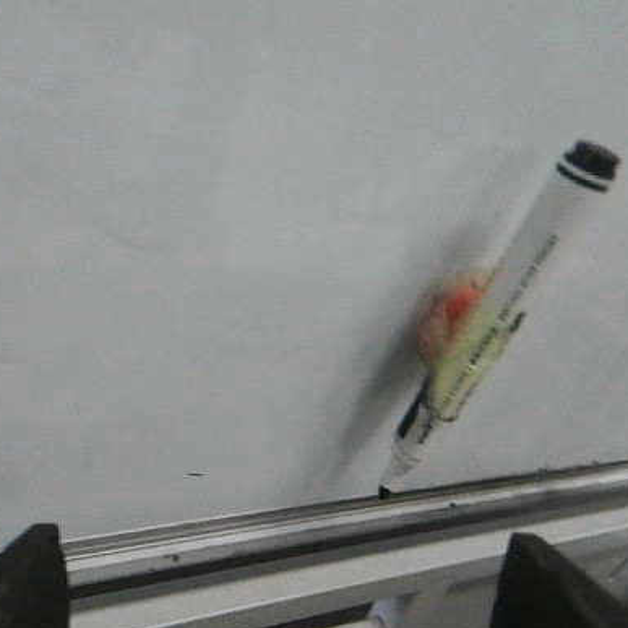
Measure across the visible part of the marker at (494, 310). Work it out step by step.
Real size ≈ 13.1 cm
Edges: (380, 485), (602, 146)
Size in pixels = sqrt((602 - 380)^2 + (485 - 146)^2) = 405 px
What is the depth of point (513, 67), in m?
0.207
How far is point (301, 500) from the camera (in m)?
0.297
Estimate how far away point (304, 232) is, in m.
0.213
